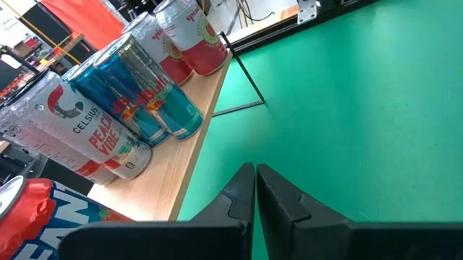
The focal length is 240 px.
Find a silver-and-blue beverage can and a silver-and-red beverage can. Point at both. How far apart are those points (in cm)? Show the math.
Silver-and-blue beverage can: pixel (135, 75), depth ~ 24.6 cm
Silver-and-red beverage can: pixel (48, 103), depth ~ 23.2 cm
Difference across the image ~ 8.8 cm
Depth difference = 24.6 - 23.2 = 1.4 cm
Total distance = sqrt(difference across the image**2 + depth difference**2) = sqrt(8.8**2 + 1.4**2) = 8.9 cm
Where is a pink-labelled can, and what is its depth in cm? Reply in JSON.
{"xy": [182, 20], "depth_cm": 33.4}
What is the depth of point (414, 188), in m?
0.277
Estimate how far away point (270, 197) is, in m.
0.077
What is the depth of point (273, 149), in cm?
42.7
